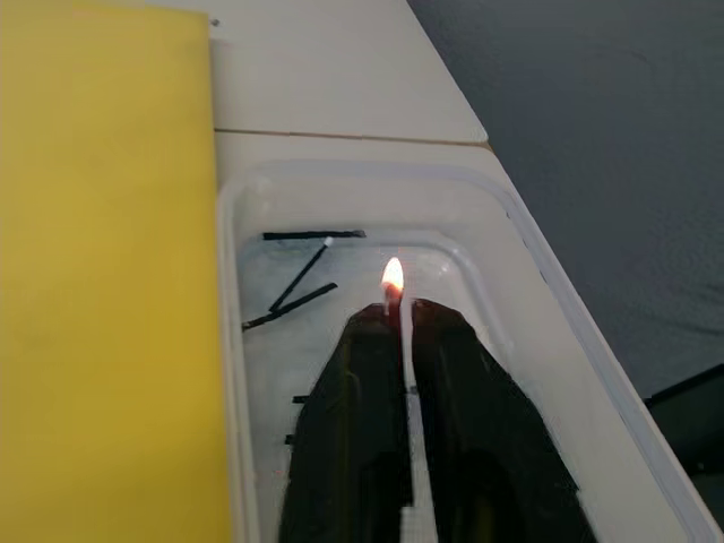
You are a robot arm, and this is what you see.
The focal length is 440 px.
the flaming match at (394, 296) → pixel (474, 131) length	34 centimetres
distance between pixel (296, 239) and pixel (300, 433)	19 centimetres
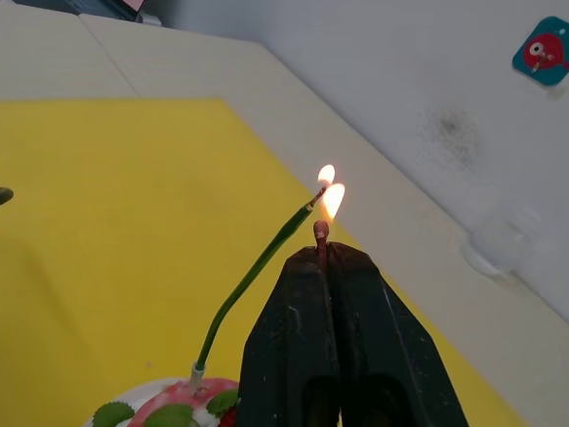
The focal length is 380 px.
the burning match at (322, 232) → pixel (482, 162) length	60 centimetres
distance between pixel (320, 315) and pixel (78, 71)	53 centimetres
